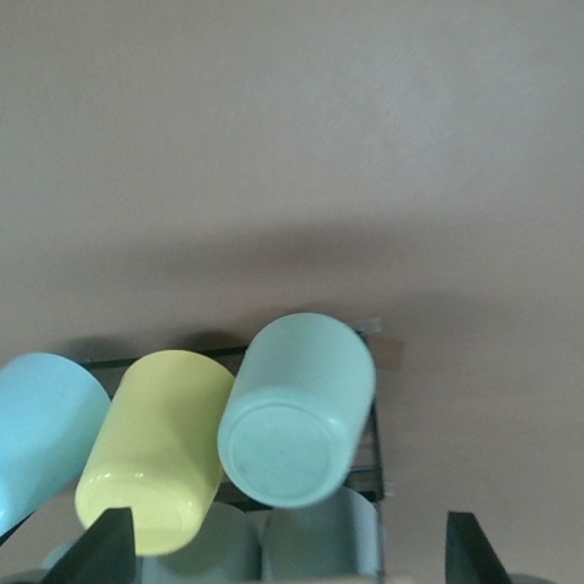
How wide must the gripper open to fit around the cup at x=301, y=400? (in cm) 5.9
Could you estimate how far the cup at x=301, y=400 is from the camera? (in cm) 21.6
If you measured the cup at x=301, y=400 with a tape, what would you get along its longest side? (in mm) 94
